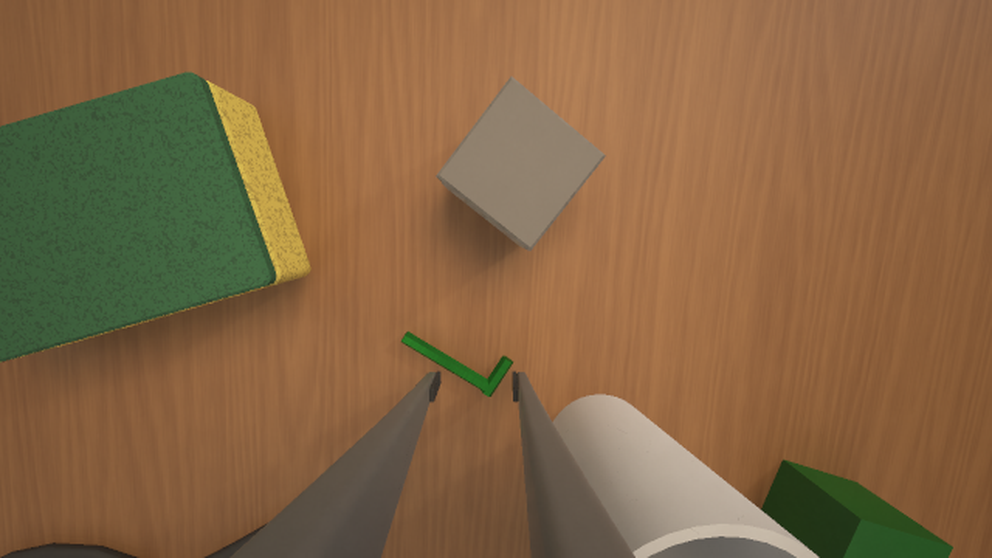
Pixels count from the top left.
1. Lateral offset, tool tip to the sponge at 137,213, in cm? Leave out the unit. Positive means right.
-11
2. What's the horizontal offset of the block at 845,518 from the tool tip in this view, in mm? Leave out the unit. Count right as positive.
+142
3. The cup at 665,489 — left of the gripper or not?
No.
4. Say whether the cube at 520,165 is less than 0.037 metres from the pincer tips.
No.
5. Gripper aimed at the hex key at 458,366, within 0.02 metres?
Yes.
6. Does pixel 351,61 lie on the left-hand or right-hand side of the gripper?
left
